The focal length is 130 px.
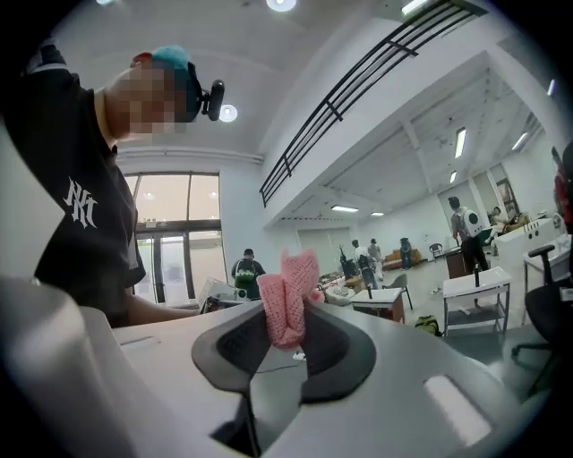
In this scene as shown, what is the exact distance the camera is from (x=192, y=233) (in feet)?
10.917

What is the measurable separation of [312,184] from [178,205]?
3672 mm

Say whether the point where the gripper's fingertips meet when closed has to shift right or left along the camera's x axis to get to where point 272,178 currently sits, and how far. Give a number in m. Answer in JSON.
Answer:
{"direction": "left", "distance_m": 0.353}

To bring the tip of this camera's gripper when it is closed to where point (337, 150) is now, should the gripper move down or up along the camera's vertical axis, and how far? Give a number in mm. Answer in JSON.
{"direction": "up", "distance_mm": 1211}

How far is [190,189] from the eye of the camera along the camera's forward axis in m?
3.528

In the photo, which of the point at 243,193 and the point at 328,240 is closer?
the point at 243,193

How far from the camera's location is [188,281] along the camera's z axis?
292.8 centimetres

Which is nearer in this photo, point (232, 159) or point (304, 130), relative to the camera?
point (304, 130)

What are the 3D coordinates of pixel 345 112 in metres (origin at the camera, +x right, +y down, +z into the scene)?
(0.893, -1.778, 1.553)

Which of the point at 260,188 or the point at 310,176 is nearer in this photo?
the point at 310,176

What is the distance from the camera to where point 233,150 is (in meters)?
4.173

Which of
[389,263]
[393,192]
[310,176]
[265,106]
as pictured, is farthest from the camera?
[389,263]

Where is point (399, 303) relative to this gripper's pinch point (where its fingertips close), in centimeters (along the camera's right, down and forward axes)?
(152.3, 92.1, 124.6)

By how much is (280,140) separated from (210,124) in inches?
85.39

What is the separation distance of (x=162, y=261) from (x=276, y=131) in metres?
4.850

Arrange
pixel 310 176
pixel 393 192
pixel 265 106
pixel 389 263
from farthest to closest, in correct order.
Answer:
pixel 389 263
pixel 393 192
pixel 265 106
pixel 310 176

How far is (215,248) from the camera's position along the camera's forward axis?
3510 mm

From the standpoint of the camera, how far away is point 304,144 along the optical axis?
242.6 centimetres

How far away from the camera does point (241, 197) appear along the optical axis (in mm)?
3946

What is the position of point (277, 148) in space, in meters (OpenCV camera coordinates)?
(-0.212, -2.307, 3.441)

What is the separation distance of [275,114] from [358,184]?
3.059 metres

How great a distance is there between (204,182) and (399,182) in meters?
5.811

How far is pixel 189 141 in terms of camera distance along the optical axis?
3.333 metres

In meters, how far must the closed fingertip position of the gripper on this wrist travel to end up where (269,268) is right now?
3.829

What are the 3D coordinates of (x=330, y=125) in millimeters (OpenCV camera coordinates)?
(736, -1710, 1824)

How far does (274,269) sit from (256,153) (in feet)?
13.320

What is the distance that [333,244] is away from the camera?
5.211 metres
